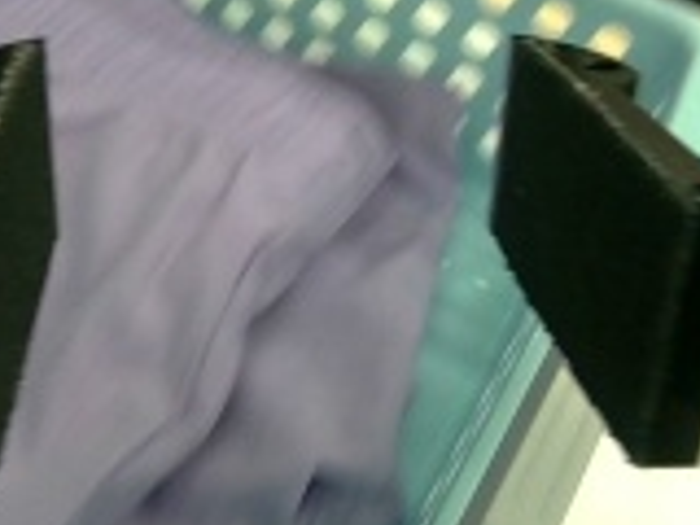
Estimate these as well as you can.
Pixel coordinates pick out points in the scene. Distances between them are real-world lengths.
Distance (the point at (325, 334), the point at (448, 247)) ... 2in
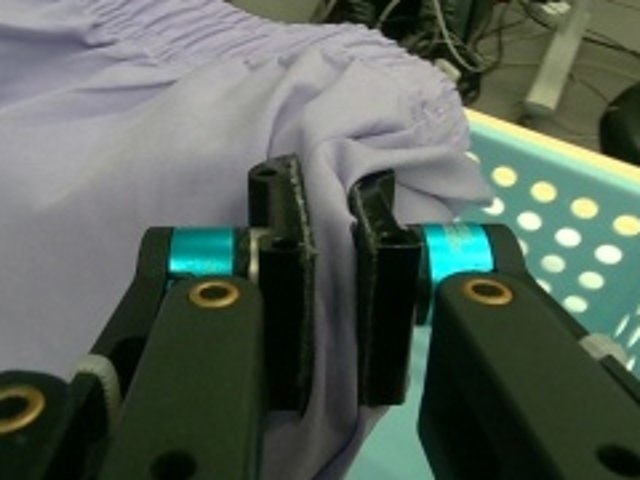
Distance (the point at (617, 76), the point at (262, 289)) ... 68in
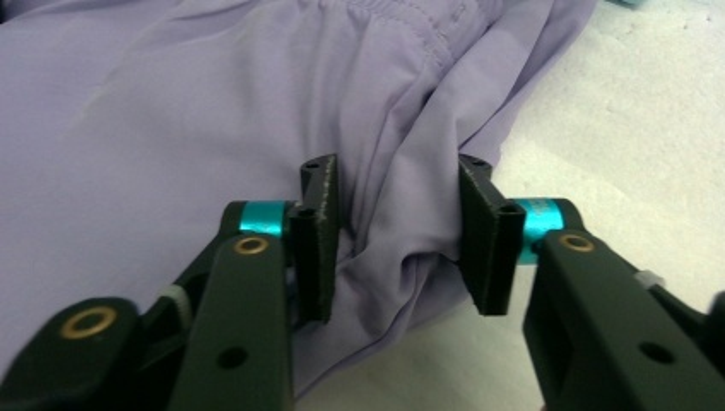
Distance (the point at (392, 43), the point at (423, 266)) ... 3in
